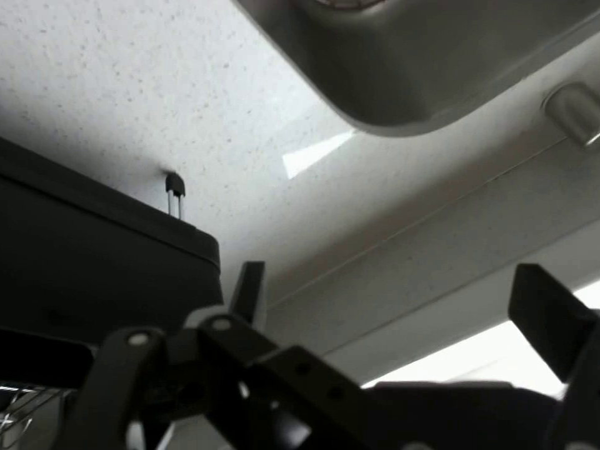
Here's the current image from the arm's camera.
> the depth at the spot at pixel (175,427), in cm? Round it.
71
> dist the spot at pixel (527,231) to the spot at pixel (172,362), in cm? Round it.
50
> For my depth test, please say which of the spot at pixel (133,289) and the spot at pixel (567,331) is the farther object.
spot at pixel (133,289)
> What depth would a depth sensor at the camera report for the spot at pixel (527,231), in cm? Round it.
52
